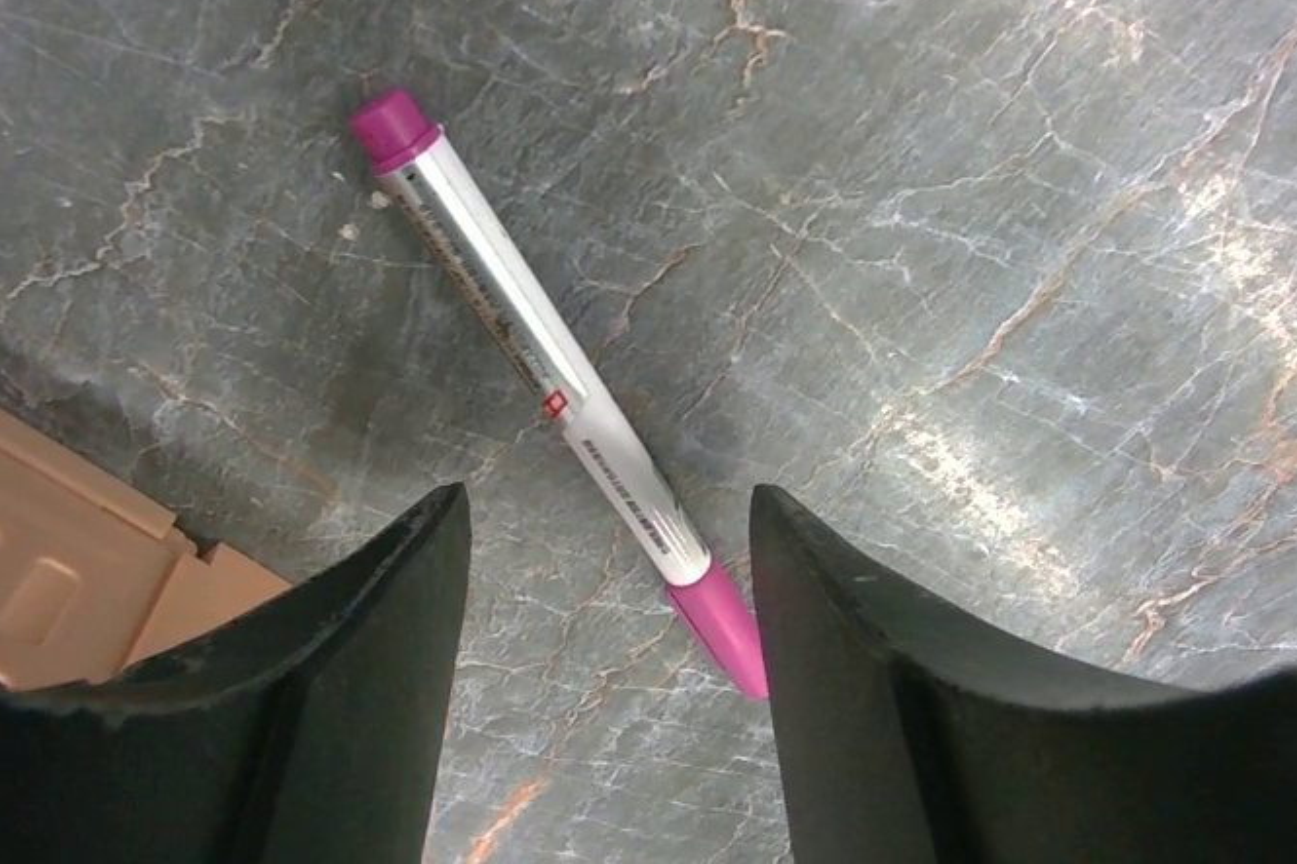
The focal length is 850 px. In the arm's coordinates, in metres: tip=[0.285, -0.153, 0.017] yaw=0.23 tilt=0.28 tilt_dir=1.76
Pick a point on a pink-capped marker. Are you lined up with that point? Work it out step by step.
Pink-capped marker: at (420, 170)
Where the gripper would land: (608, 489)
Error right in the image ≈ -0.025 m
Error up in the image ≈ 0.060 m
Image right, in the arm's axes = (cos(yaw), sin(yaw)) = (cos(0.23), sin(0.23)) = (0.974, 0.228)
Image up, in the arm's axes = (-sin(yaw), cos(yaw)) = (-0.228, 0.974)
Move = error right × image right + error up × image up = -0.025 × (0.974, 0.228) + 0.060 × (-0.228, 0.974) = (-0.038, 0.053) m
New position = tip + move = (0.285, -0.153) + (-0.038, 0.053) = (0.247, -0.100) m
Distance to move = √((-0.038)² + 0.053²) = 0.065 m
Lined up (within 0.02 m)? 0.065 ≥ 0.02, so no
